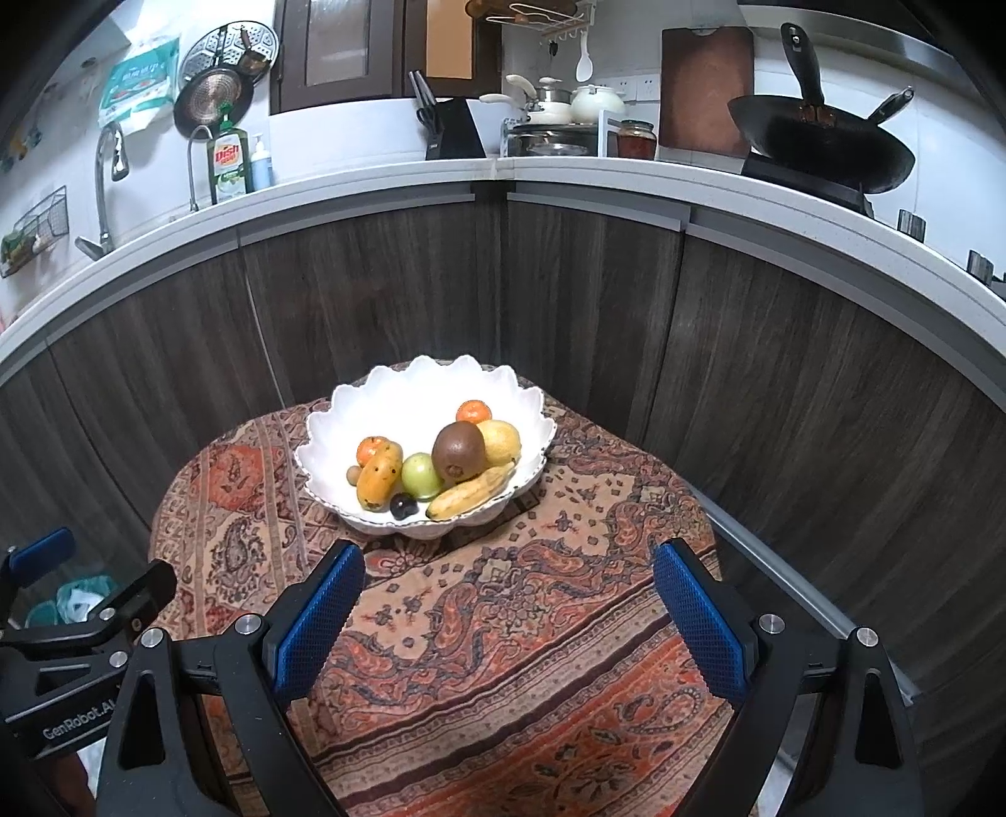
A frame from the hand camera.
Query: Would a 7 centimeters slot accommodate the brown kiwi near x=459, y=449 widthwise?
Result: yes
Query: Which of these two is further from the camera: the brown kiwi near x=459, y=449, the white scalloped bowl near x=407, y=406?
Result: white scalloped bowl
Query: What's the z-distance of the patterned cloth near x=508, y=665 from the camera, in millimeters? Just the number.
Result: 270
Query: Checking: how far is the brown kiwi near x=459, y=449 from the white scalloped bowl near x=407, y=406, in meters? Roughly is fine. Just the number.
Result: 0.18
